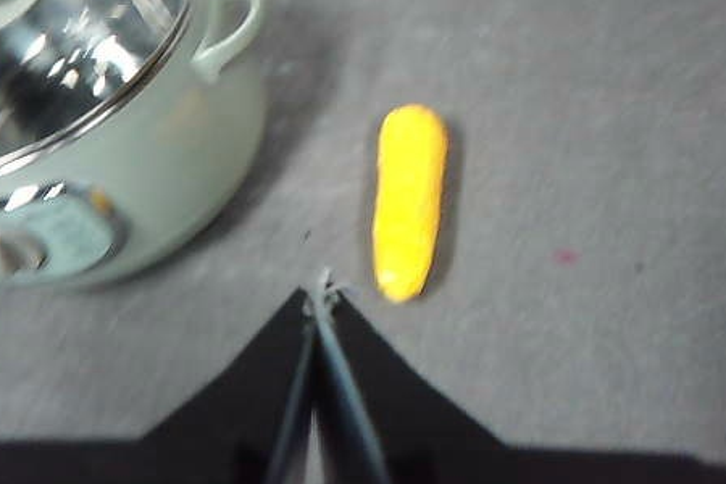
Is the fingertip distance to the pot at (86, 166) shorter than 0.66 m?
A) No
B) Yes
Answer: B
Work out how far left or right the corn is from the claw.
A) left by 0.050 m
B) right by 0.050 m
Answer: B
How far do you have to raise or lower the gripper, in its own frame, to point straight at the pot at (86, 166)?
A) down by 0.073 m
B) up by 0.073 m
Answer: A
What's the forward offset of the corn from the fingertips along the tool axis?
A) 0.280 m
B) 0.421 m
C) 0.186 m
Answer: A
